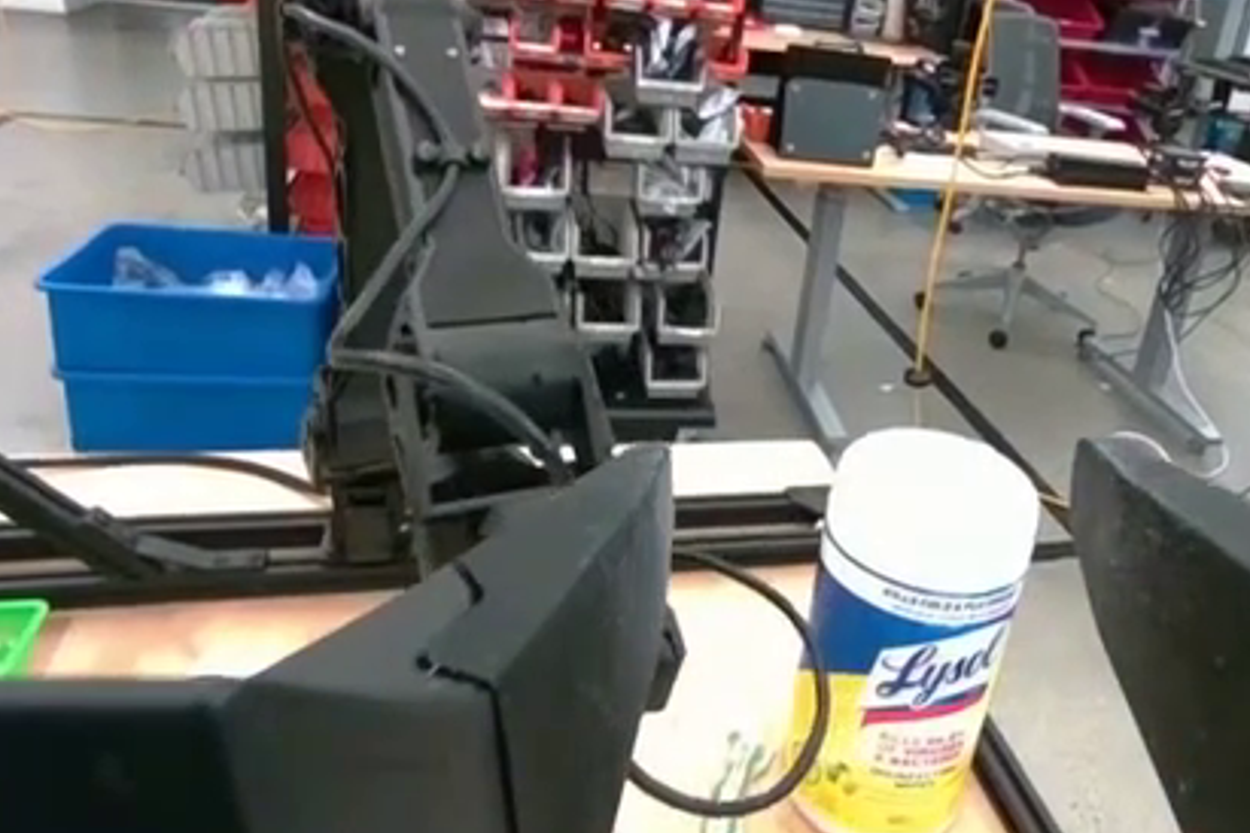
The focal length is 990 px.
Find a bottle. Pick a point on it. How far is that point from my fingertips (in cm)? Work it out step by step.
Where the fingertips would meet: pixel (868, 479), depth ~ 10.9 cm
Bottle: pixel (935, 503), depth ~ 48.5 cm
Ahead = object depth - fingertip depth = 48.5 - 10.9 = 37.6 cm
Right of the fingertips ~ 6.9 cm
Down from the fingertips ~ 7.6 cm
Total distance = sqrt(ahead**2 + right**2 + down**2) = sqrt(37.6**2 + 6.9**2 + 7.6**2) = 39.0 cm
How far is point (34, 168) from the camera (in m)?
3.572
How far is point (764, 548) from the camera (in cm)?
76.3
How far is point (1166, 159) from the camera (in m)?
2.852
